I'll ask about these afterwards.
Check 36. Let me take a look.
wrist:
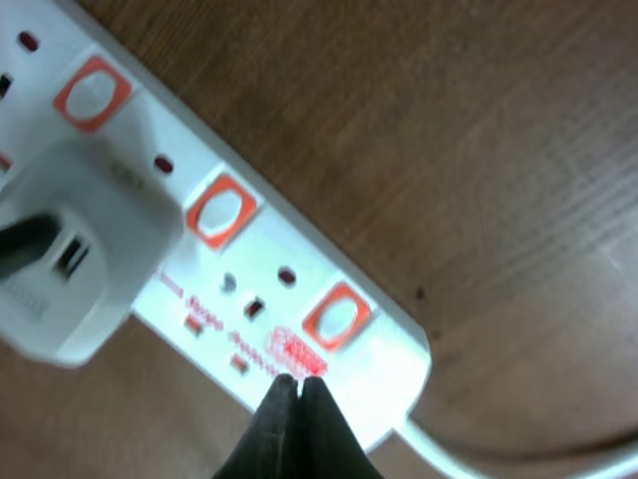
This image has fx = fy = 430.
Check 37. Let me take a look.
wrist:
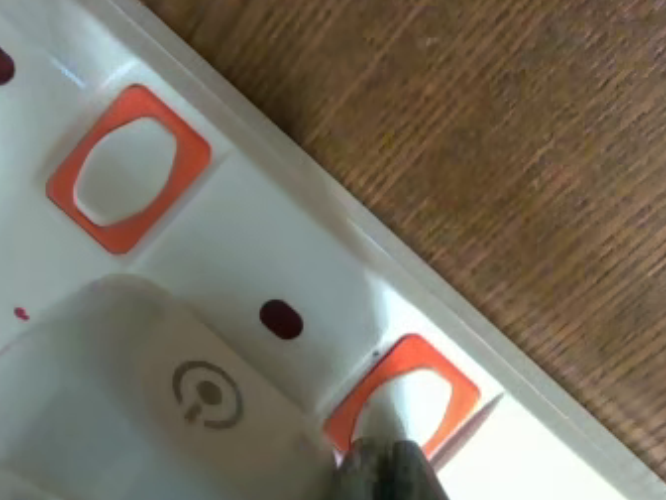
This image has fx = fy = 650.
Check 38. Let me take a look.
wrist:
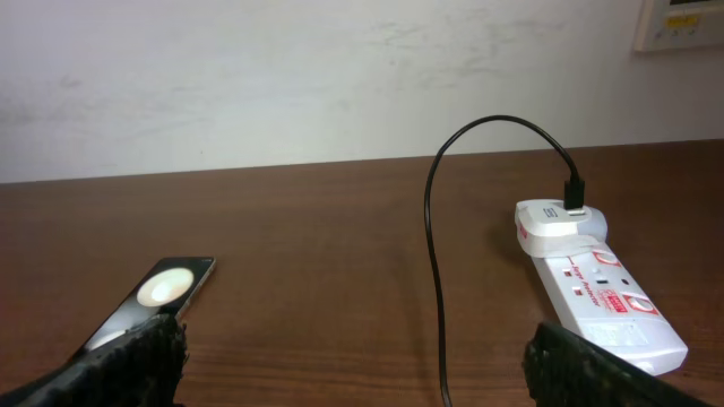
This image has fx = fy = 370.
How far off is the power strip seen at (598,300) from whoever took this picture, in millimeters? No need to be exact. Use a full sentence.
Along the camera's viewing axis, the power strip seen at (598,300) is 277 millimetres out.

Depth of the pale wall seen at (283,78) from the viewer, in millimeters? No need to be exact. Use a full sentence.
In camera coordinates, the pale wall seen at (283,78) has a depth of 572 millimetres.

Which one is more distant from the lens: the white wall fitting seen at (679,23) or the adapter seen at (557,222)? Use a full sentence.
Of the white wall fitting seen at (679,23) and the adapter seen at (557,222), the more remote from the camera is the white wall fitting.

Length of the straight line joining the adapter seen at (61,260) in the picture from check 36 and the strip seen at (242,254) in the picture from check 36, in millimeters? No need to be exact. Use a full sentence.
The direct distance between the adapter seen at (61,260) in the picture from check 36 and the strip seen at (242,254) in the picture from check 36 works out to 54 millimetres.

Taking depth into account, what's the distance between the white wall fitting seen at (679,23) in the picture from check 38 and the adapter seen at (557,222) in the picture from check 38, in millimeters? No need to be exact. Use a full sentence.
The estimated distance from the adapter seen at (557,222) in the picture from check 38 to the white wall fitting seen at (679,23) in the picture from check 38 is 391 millimetres.

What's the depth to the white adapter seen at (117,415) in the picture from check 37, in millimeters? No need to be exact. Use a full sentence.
The camera sees the white adapter seen at (117,415) in the picture from check 37 at a depth of 76 millimetres.

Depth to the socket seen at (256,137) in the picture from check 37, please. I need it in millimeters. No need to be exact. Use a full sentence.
Measured from the camera, the socket seen at (256,137) in the picture from check 37 is 101 millimetres away.

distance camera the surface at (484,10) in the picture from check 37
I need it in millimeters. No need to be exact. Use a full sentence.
The z-distance from the camera to the surface at (484,10) in the picture from check 37 is 97 millimetres.

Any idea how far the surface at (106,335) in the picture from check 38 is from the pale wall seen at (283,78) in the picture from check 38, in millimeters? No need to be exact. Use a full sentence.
As the crow flies, the surface at (106,335) in the picture from check 38 to the pale wall seen at (283,78) in the picture from check 38 is 411 millimetres.

